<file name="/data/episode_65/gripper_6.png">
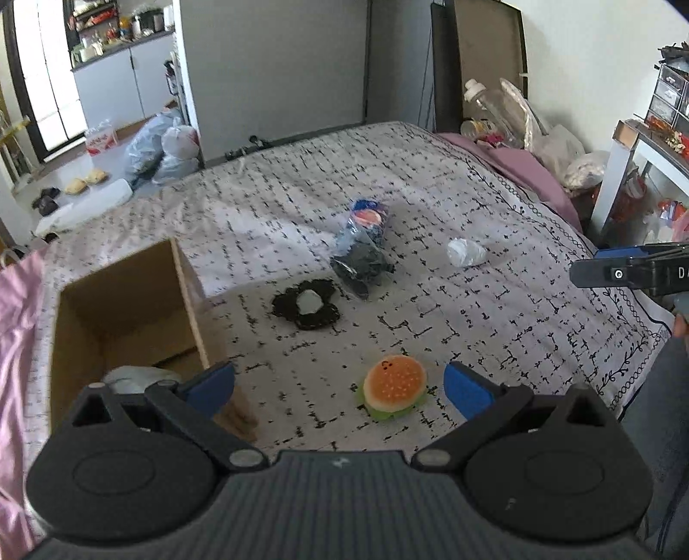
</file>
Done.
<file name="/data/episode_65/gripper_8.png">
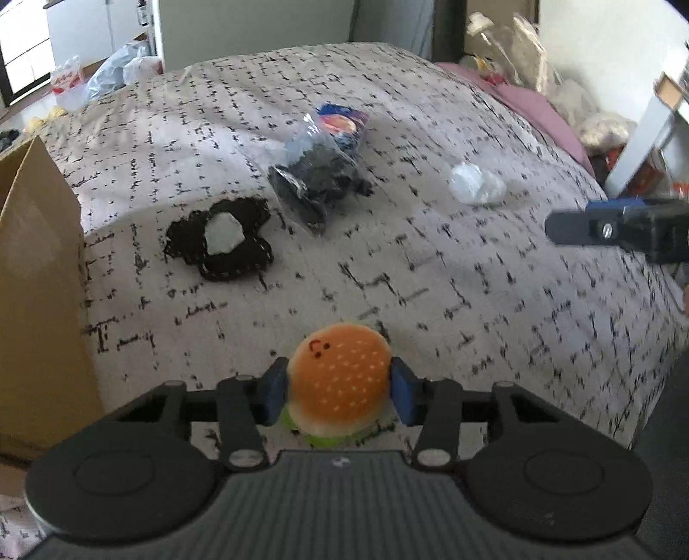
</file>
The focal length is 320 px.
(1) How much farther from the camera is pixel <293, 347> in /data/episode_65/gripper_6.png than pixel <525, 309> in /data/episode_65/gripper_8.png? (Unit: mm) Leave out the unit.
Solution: 114
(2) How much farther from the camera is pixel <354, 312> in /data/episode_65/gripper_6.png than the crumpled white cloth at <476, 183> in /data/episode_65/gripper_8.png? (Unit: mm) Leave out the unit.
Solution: 101
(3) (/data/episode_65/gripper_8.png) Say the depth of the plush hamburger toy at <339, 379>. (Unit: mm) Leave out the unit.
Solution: 130
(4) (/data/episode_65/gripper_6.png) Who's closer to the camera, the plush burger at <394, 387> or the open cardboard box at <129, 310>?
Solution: plush burger
